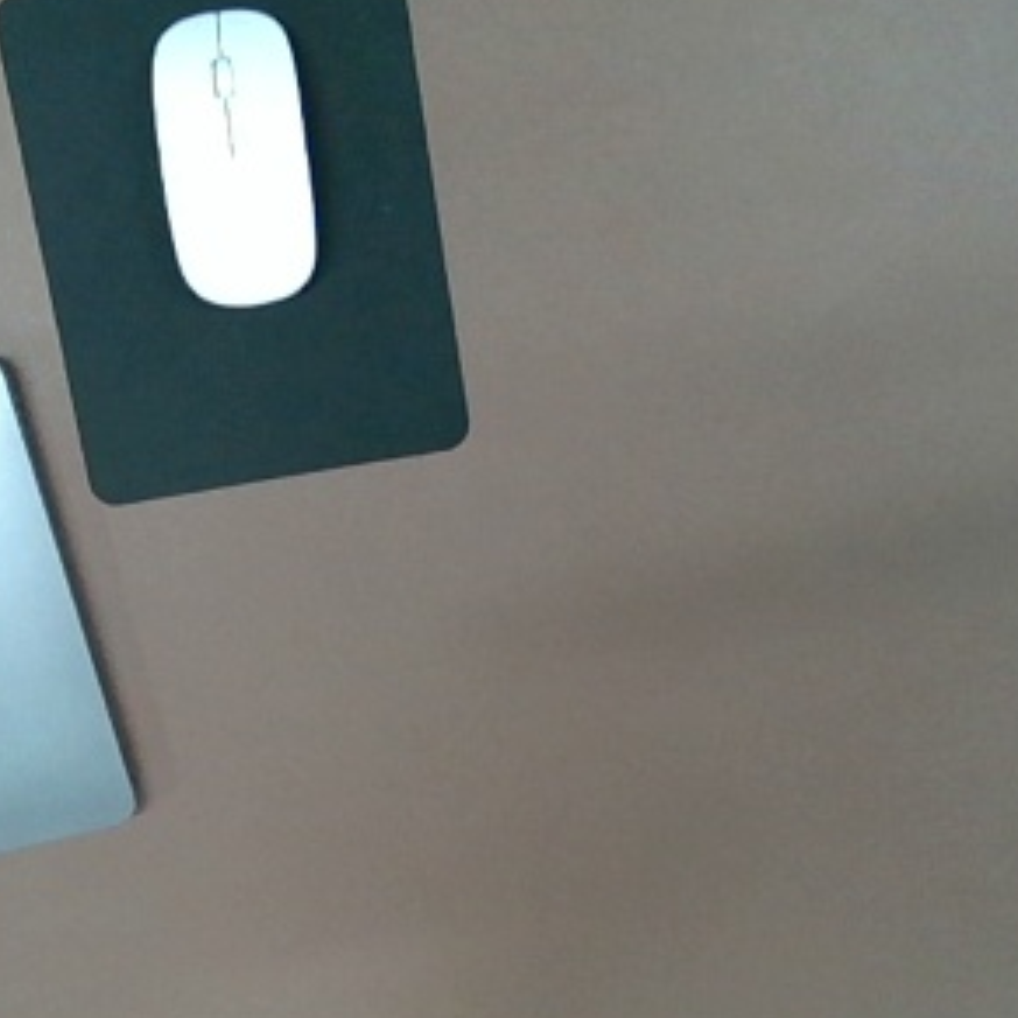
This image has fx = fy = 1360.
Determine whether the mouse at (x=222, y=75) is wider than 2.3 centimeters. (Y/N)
Y

